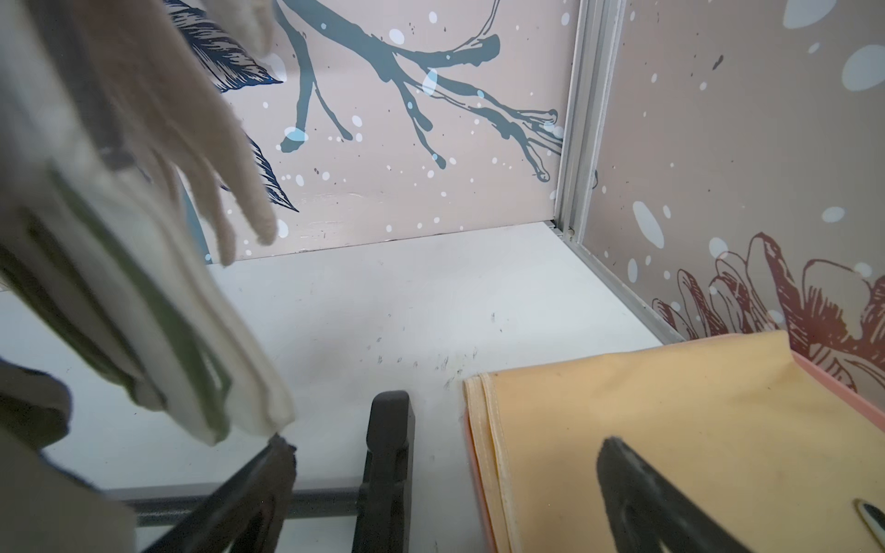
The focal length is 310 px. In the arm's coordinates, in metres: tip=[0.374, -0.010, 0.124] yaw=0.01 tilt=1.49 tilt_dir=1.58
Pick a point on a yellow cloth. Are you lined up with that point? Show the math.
Yellow cloth: at (670, 420)
Going straight down, the gripper lands: below the picture
Offset right in the picture ≈ 0.146 m
Offset up in the picture ≈ 0.075 m
Picture right, in the arm's axes = (cos(yaw), sin(yaw)) = (cos(0.01), sin(0.01)) = (1.000, 0.010)
Picture up, in the arm's axes = (-sin(yaw), cos(yaw)) = (-0.010, 1.000)
Move = offset right * picture right + offset up * picture up = 0.146 * (1.000, 0.010) + 0.075 * (-0.010, 1.000) = (0.145, 0.076) m
New position = tip + move = (0.374, -0.010) + (0.145, 0.076) = (0.519, 0.066) m
Length of the move = sqrt(0.145^2 + 0.076^2) = 0.164 m
Lined up (within 0.02 m)? 0.164 >= 0.02, so no
